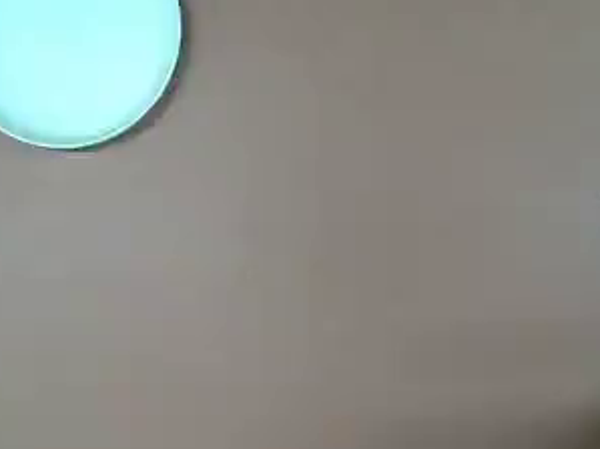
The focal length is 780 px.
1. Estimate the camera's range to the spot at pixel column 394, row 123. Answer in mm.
635
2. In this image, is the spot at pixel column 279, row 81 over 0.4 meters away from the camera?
yep
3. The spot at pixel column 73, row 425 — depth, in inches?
24
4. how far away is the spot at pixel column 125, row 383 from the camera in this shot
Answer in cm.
62
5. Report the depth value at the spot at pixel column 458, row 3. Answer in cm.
64
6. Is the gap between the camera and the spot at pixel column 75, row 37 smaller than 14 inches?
nope
